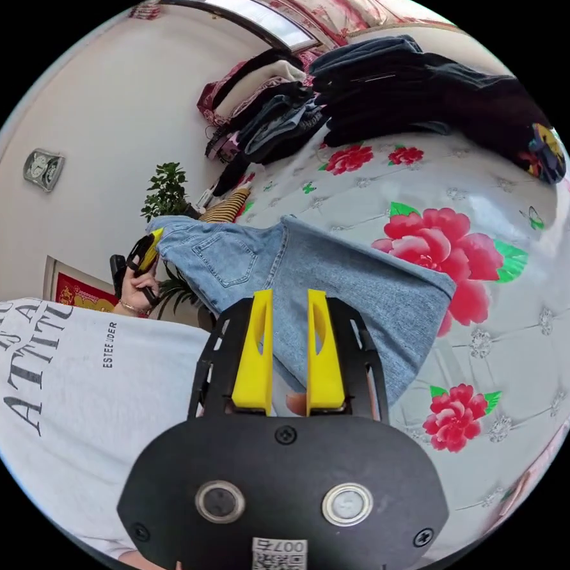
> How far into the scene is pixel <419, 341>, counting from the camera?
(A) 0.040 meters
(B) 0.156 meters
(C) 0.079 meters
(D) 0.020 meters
(B) 0.156 meters
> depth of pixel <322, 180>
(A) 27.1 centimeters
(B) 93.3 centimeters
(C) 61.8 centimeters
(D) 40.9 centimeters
(D) 40.9 centimeters
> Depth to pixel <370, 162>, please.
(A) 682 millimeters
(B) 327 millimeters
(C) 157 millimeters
(B) 327 millimeters
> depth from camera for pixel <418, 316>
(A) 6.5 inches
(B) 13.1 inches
(A) 6.5 inches
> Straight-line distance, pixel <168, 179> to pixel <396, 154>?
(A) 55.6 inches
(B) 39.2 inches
(B) 39.2 inches
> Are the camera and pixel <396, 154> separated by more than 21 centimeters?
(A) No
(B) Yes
(B) Yes
